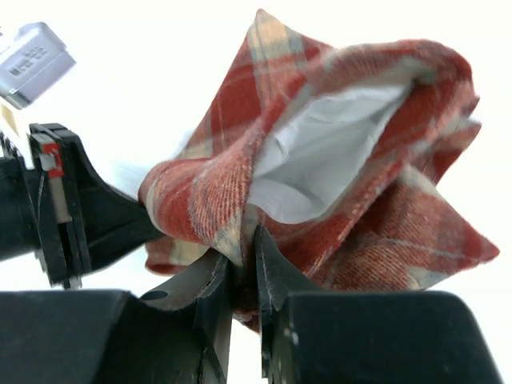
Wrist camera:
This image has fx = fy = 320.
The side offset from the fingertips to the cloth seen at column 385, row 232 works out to 8cm to the right.
